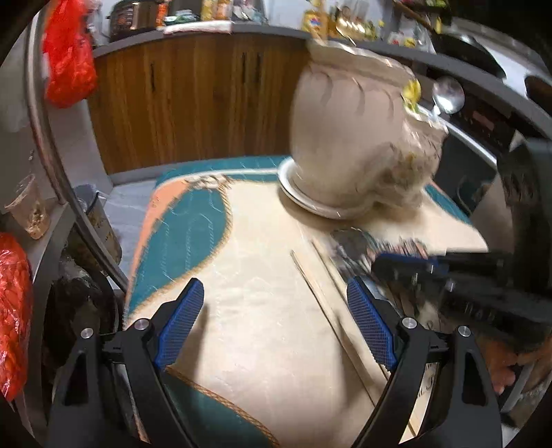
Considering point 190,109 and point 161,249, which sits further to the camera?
point 190,109

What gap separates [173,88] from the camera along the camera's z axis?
702 millimetres

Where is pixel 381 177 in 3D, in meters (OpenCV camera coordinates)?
(0.095, -0.043, 0.166)

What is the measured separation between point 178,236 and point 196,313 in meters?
0.079

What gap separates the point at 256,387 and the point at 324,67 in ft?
0.671

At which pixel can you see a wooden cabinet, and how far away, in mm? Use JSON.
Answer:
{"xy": [193, 100], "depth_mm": 776}

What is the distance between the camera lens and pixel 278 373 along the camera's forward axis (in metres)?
0.104

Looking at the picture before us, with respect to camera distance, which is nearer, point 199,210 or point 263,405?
point 263,405

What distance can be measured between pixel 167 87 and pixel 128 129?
27.7 centimetres

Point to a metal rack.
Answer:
(45,138)

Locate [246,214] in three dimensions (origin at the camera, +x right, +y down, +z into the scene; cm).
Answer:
(-2.4, -1.0, 18.8)

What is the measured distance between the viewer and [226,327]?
120 millimetres

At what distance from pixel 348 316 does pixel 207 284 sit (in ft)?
0.333

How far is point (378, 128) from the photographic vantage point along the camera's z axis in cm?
12.0

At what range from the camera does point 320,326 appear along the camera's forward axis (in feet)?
0.419

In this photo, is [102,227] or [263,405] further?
[102,227]

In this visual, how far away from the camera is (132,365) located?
0.047 m

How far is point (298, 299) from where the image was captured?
0.460ft

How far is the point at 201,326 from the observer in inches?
4.62
